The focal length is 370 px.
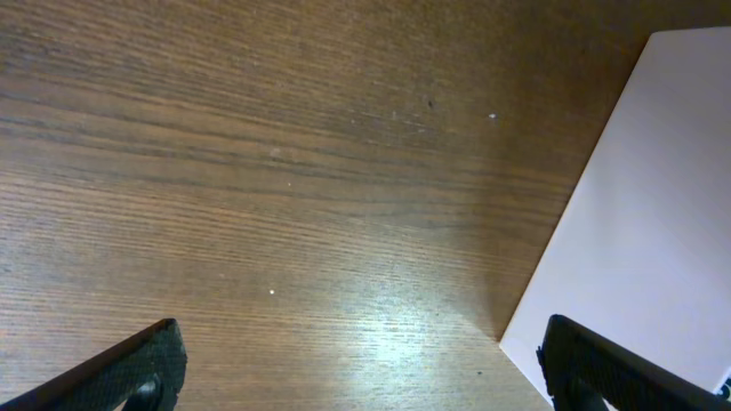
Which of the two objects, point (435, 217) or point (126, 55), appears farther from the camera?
point (435, 217)

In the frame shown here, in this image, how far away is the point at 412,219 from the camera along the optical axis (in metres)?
0.182

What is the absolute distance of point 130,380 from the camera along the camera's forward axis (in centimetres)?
7.4

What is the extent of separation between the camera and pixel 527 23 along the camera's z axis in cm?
16.3

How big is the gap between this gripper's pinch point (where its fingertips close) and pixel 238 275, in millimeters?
91

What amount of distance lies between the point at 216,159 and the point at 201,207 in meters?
0.021

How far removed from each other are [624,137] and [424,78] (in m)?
0.109

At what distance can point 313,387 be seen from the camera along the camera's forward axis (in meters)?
0.202

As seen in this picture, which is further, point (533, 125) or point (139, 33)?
point (533, 125)

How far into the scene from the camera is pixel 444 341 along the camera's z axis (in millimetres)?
218

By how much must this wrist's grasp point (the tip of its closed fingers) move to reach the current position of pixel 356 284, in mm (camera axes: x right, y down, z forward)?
(-4, 6, 91)

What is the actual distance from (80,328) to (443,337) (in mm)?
179

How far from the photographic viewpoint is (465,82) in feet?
0.540

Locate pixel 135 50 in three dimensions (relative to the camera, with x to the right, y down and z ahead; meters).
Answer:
(-0.080, -0.054, 0.126)

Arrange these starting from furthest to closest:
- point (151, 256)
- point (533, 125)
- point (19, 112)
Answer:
point (533, 125) → point (151, 256) → point (19, 112)

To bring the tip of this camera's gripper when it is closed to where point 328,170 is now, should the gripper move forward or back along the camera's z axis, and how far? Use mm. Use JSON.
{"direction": "forward", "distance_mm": 66}

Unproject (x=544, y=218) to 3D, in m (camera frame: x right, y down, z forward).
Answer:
(0.099, 0.007, 0.206)

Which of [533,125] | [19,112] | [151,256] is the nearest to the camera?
[19,112]

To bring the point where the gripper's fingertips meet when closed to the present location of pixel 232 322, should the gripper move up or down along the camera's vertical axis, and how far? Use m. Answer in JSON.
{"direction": "down", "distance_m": 0.021}

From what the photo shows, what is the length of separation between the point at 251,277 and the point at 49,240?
77 millimetres

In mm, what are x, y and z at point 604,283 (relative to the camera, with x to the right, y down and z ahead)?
(113, 37, 175)

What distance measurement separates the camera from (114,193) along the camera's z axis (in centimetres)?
14.0

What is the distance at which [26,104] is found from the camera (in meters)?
0.123

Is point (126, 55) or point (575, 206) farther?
point (575, 206)

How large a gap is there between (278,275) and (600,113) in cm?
18.3

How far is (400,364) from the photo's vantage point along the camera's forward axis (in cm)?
21.4

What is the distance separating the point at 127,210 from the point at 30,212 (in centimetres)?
3.1
